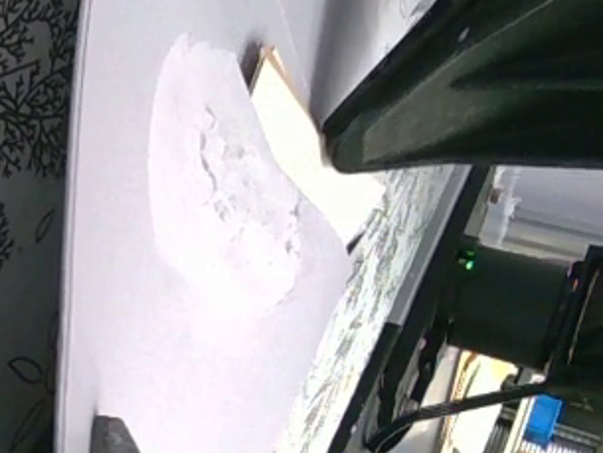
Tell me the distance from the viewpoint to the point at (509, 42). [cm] The depth is 22.0 centimetres.
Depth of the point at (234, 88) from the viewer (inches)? That's 6.8 inches.
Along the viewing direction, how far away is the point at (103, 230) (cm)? It's roughly 13.5 centimetres from the lens.
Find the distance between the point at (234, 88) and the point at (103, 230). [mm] 50 millimetres
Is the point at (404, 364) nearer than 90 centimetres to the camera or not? yep
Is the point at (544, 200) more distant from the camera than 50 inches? nope
